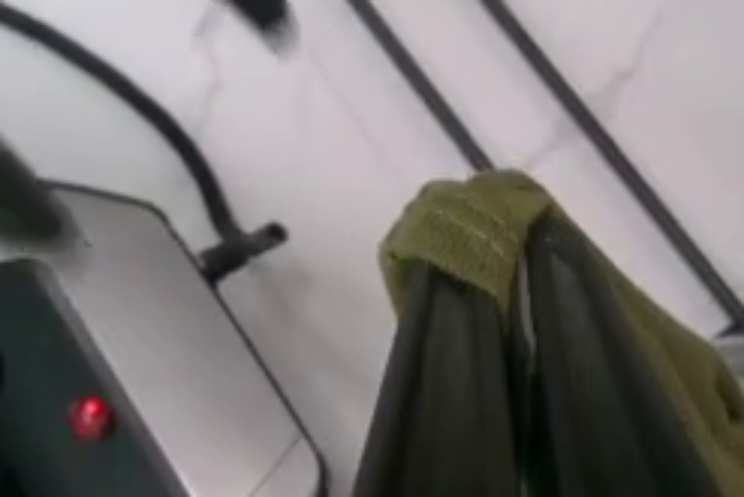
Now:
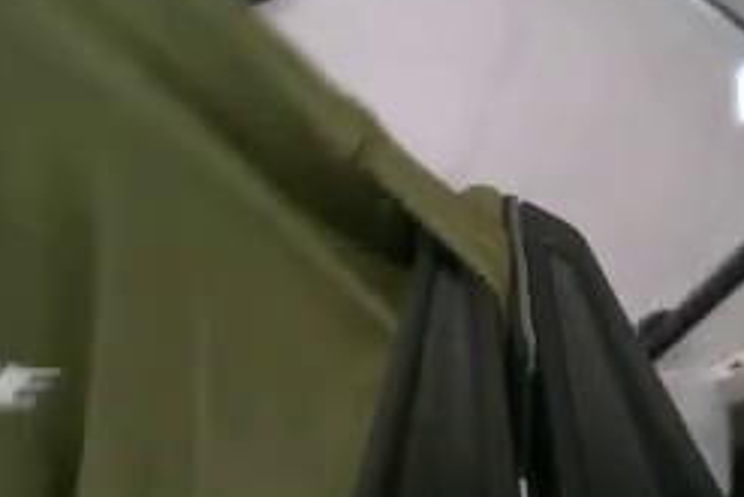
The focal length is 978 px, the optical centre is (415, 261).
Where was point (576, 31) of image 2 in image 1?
out of view
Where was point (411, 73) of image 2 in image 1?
out of view
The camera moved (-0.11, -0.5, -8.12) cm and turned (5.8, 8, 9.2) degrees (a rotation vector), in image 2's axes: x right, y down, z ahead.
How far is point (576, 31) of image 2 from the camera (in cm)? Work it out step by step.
Match in image 1: out of view, so can't triangulate
Depth ≈ 148.1 cm
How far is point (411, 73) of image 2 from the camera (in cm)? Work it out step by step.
Match in image 1: out of view, so can't triangulate
Depth ≈ 136.6 cm
